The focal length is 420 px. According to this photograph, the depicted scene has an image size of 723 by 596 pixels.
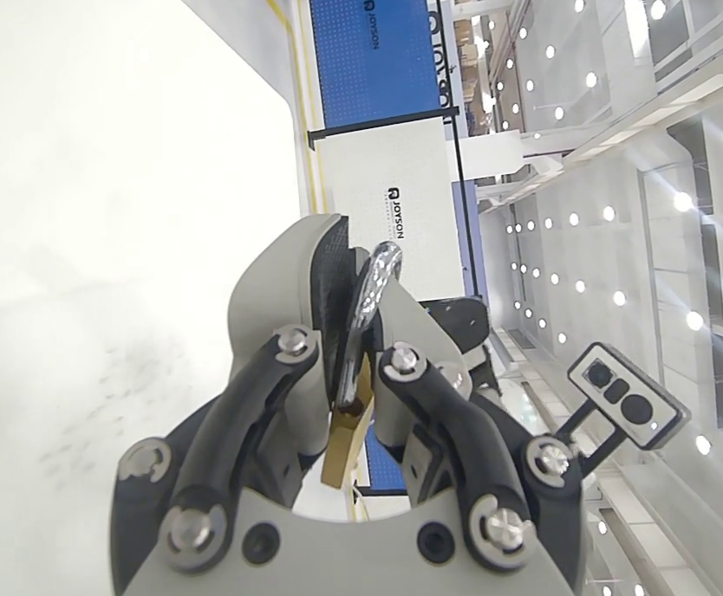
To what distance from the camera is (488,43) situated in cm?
628.3

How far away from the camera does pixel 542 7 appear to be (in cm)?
572.1

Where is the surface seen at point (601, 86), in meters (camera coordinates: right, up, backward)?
(3.281, 2.877, -5.308)

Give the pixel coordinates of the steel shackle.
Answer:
(377,276)

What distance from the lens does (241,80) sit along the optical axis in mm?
487

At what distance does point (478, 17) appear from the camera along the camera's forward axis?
6078 millimetres

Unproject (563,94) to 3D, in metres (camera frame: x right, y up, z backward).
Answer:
(3.001, 3.004, -5.823)

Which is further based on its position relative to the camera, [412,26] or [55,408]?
[412,26]

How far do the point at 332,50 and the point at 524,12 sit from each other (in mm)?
4770

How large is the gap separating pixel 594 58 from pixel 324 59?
4331mm

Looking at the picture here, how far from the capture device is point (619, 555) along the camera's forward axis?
537.5 cm

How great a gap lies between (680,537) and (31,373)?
719.0 cm

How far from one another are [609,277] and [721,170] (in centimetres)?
224.7

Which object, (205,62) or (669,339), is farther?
(669,339)

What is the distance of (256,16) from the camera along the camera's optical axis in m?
2.261

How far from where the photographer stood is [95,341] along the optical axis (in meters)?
0.263

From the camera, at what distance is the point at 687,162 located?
4556 mm

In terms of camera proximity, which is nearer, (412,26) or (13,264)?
(13,264)
